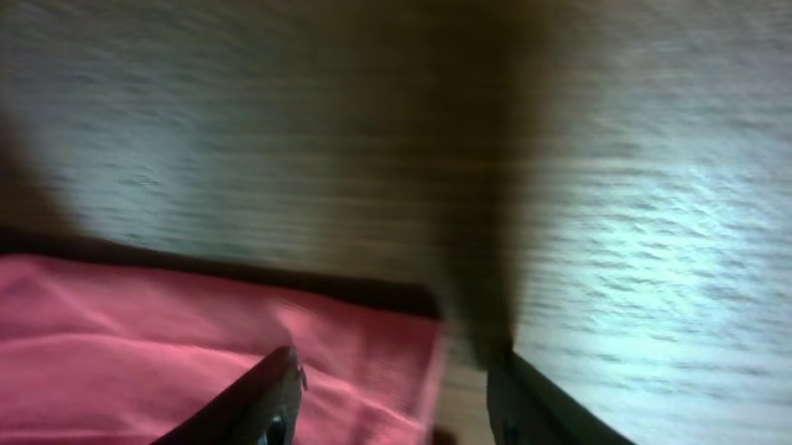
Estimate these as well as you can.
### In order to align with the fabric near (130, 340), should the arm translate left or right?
Left.

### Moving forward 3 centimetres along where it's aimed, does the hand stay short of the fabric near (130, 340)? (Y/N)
N.

